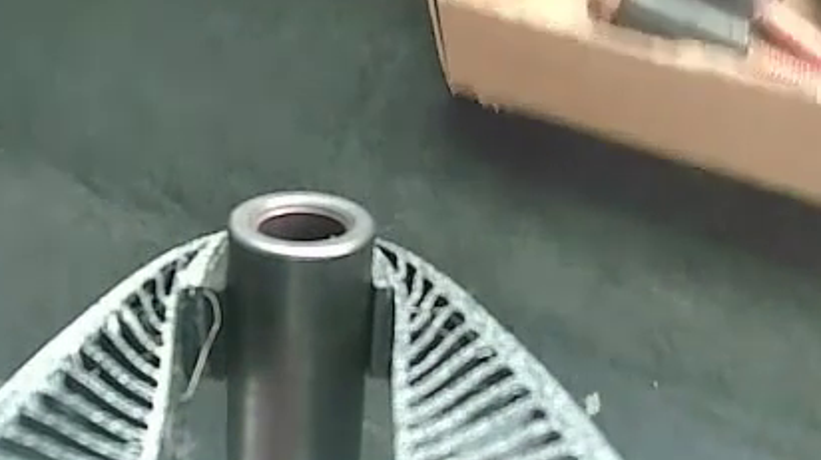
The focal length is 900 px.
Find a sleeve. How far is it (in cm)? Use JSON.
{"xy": [299, 377], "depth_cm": 12.0}
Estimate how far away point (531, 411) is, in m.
0.094
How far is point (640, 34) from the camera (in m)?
0.248
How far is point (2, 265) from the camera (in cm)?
26.7
